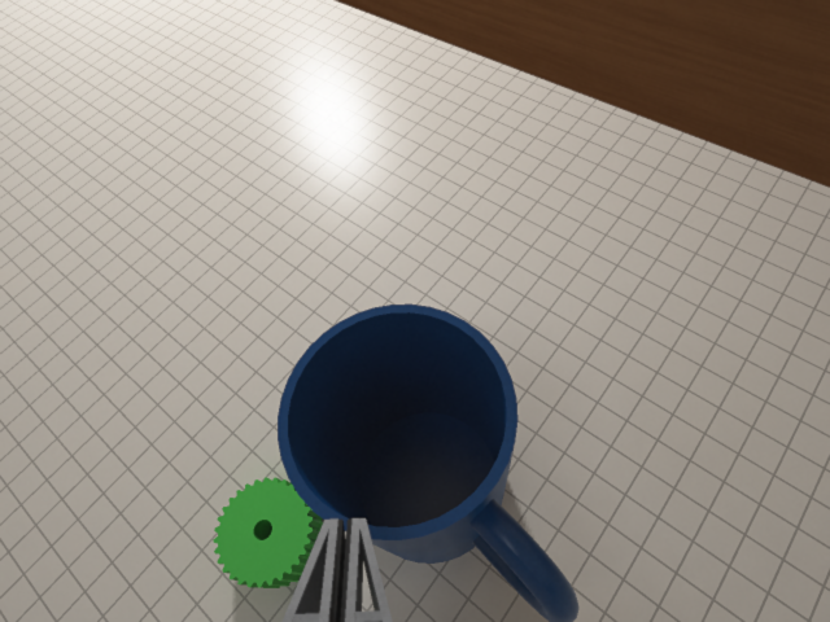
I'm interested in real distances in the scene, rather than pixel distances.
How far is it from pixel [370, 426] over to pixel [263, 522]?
Roughly 5.9cm.
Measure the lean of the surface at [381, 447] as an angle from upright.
Roughly 90 deg.
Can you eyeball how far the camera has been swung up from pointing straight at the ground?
Roughly 30 deg.
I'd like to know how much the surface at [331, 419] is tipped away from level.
Roughly 90 deg.
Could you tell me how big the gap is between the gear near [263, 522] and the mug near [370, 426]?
Roughly 1.5cm.
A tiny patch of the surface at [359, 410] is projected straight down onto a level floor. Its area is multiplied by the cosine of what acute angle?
Roughly 90 deg.
